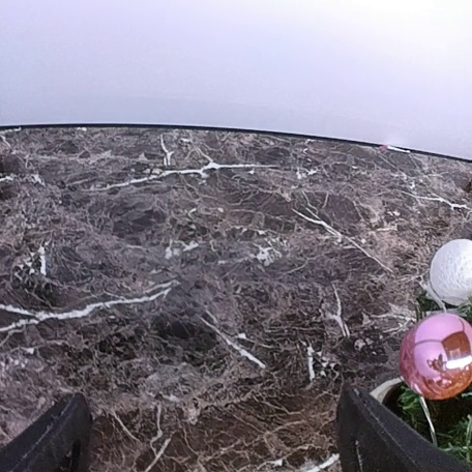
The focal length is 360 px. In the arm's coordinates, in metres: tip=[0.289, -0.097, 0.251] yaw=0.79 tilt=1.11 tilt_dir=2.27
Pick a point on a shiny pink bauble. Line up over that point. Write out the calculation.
Shiny pink bauble: pixel (441, 353)
Going straight down, the gripper lands at: (164, 450)
Offset right in the image ≈ 0.122 m
Offset up in the image ≈ 0.024 m
Image right, in the arm's axes = (cos(yaw), sin(yaw)) = (cos(0.79), sin(0.79)) = (0.704, 0.710)
Image up, in the arm's axes = (-sin(yaw), cos(yaw)) = (-0.710, 0.704)
Move = offset right × image right + offset up × image up = 0.122 × (0.704, 0.710) + 0.024 × (-0.710, 0.704) = (0.069, 0.104) m
Goal = tip + move = (0.289, -0.097) + (0.069, 0.104) = (0.358, 0.007) m
Distance to move = √(0.069² + 0.104²) = 0.125 m
Lined up before moving (within 0.02 m)? 0.125 ≥ 0.02, so no
